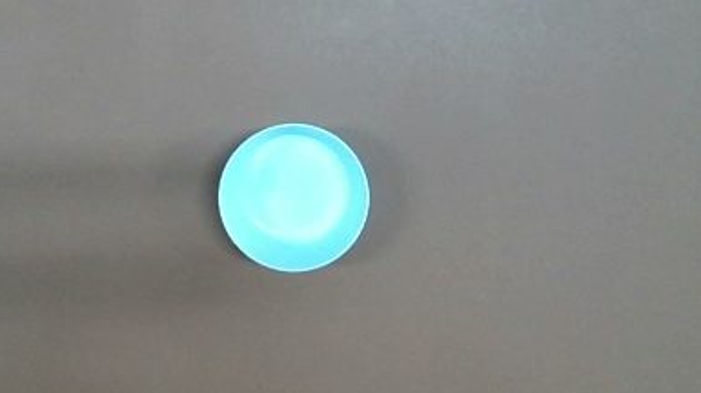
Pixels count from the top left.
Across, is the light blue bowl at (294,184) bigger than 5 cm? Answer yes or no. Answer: yes
